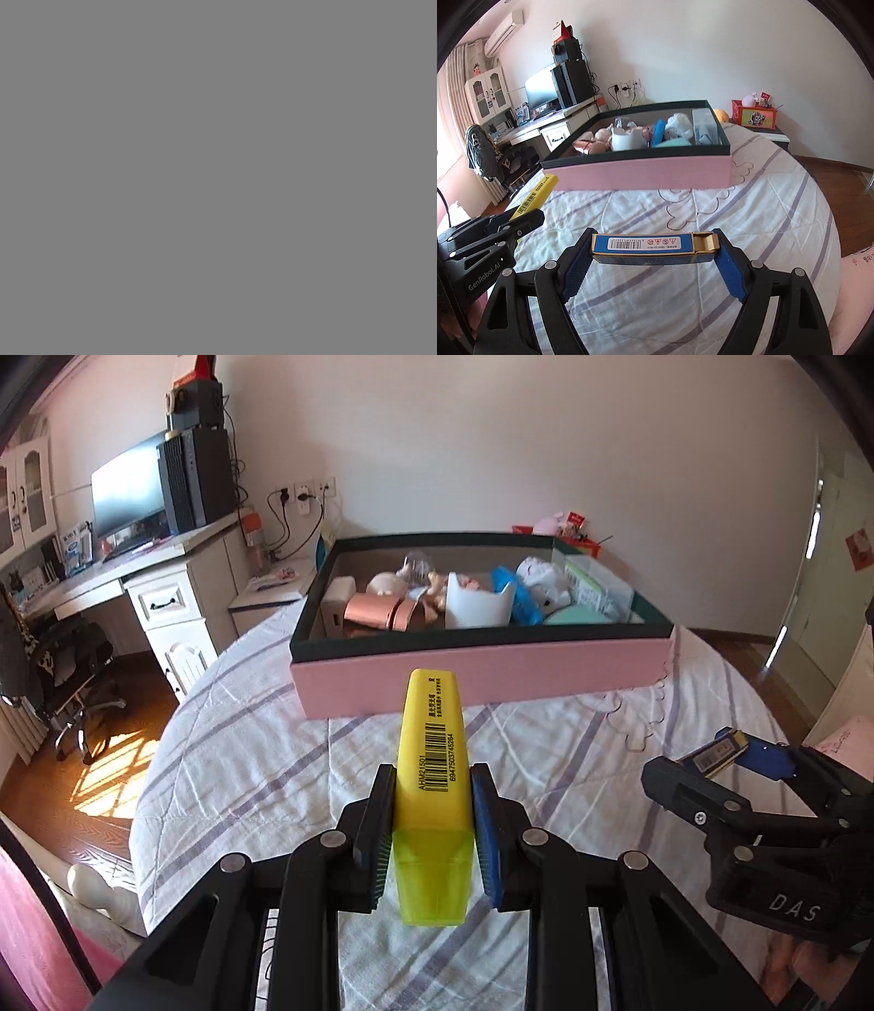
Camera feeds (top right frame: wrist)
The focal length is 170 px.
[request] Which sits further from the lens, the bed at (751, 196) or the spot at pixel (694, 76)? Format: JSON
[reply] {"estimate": "spot at pixel (694, 76)"}
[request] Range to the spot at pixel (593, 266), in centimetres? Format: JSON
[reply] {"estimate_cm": 14.7}
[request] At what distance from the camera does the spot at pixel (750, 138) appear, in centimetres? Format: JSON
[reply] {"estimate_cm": 27.6}
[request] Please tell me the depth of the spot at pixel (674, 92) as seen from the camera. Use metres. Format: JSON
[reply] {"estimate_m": 1.195}
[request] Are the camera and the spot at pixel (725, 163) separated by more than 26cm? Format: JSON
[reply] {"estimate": false}
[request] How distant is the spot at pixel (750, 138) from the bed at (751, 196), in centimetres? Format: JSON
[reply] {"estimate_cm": 16.1}
